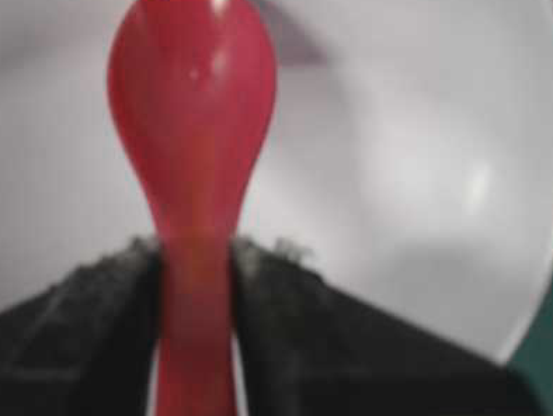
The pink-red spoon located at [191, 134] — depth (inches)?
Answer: The camera is 6.9 in from the pink-red spoon located at [191, 134].
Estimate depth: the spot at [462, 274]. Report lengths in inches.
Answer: Close to 7.8 in.
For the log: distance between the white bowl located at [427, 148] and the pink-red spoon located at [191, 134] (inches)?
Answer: Close to 2.5 in.
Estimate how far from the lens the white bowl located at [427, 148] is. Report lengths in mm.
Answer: Its depth is about 213 mm.
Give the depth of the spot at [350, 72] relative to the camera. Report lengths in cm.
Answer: That's 22.3 cm.
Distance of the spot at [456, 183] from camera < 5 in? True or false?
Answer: False
